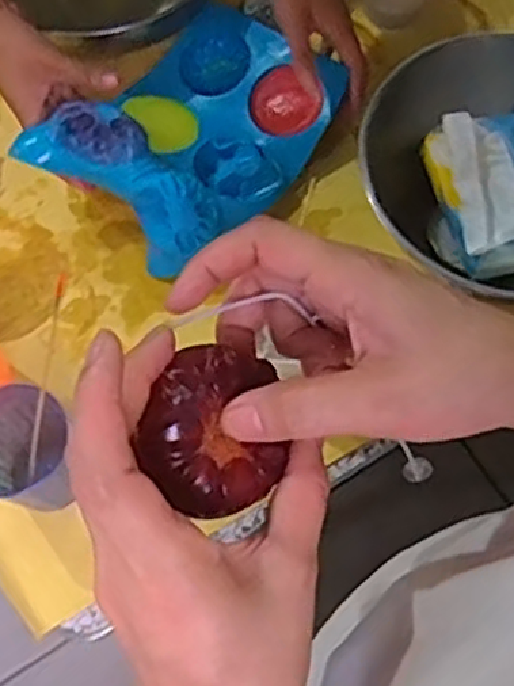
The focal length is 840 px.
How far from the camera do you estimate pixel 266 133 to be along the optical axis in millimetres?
701

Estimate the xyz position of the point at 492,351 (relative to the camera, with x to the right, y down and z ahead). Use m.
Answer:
(0.082, 0.003, 0.289)

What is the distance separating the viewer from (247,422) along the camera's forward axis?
30.5 centimetres

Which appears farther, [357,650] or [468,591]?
[357,650]

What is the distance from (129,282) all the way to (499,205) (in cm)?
29.9

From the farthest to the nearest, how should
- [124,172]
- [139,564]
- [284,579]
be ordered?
[124,172] → [284,579] → [139,564]

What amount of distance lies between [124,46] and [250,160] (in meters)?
0.162

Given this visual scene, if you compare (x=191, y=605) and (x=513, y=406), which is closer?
(x=191, y=605)

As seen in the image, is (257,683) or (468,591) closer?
(257,683)

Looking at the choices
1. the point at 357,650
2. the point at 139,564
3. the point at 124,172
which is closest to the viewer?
the point at 139,564

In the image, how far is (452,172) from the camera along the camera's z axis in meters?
0.640

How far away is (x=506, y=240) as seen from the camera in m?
0.615

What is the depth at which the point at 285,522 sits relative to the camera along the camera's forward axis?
12.18 inches

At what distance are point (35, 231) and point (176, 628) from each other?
1.604 feet

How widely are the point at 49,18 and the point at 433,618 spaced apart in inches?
25.22

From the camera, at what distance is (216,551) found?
0.917 feet

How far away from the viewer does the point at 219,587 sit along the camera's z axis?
0.906 feet

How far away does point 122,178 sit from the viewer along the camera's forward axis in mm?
637

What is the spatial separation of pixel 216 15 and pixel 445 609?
1.845 feet

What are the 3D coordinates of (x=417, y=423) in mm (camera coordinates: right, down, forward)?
(56, 28, 292)

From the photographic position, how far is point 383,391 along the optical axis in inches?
11.40

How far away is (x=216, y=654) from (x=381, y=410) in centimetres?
9.5

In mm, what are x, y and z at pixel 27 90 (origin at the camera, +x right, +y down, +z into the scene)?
(-174, -193, 636)
